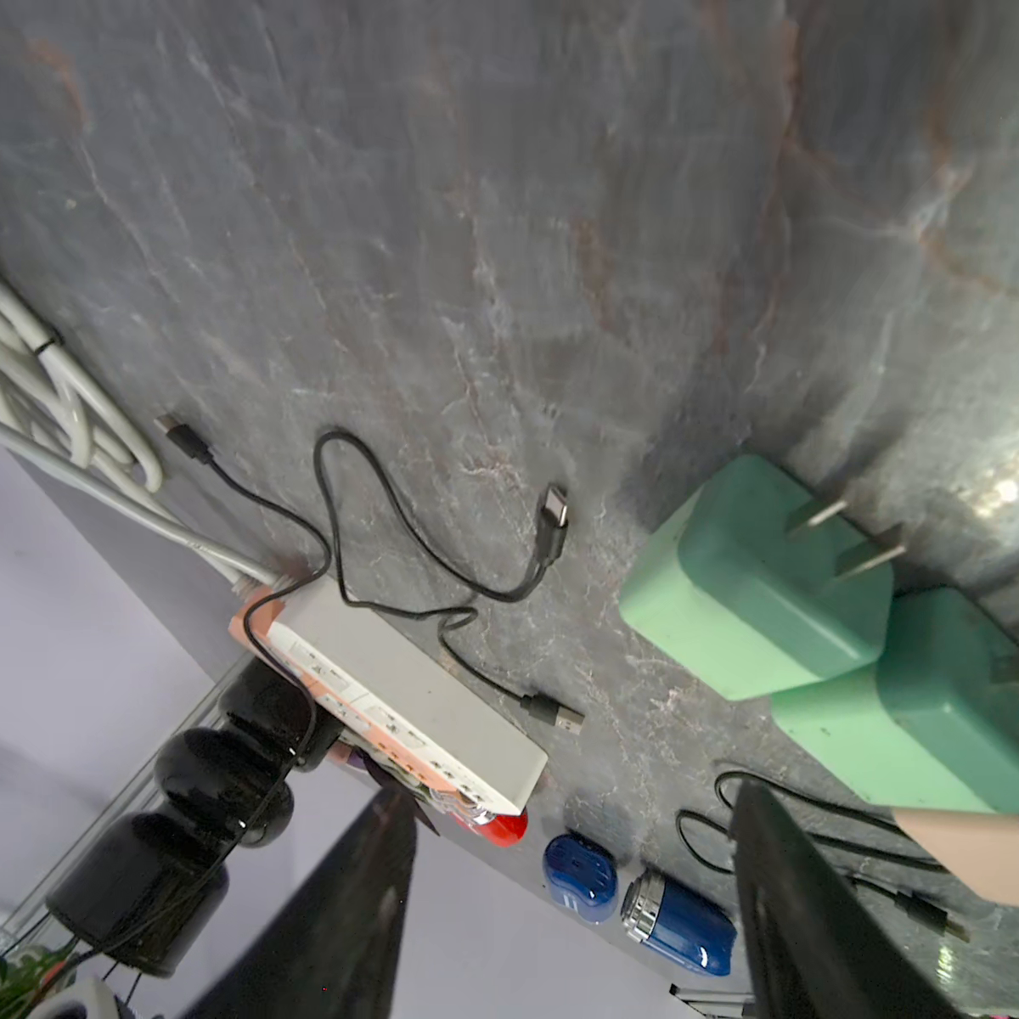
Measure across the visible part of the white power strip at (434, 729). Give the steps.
Real size: about 15.8 cm
Opposite edges: (280, 603), (525, 803)
Size in the image = sqrt((525 - 280)^2 + (803 - 603)^2) = 316 px
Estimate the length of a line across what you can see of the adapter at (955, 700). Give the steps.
Real size: about 4.9 cm
Opposite edges: (889, 805), (1000, 629)
Size in the image = sqrt((1000 - 889)^2 + (805 - 629)^2) = 208 px
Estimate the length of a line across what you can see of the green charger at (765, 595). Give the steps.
Real size: about 5.0 cm
Opposite edges: (702, 680), (837, 501)
Size in the image = sqrt((837 - 702)^2 + (680 - 501)^2) = 224 px
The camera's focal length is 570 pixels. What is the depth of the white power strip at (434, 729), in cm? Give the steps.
Distance from the camera = focal length * real size / size in the image = 570 * 15.8 / 316 = 28.5 cm
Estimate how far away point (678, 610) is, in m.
0.126
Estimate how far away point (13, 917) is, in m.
0.672
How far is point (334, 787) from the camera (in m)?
0.787
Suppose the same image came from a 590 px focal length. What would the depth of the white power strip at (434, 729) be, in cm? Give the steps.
Distance from the camera = focal length * real size / size in the image = 590 * 15.8 / 316 = 29.5 cm
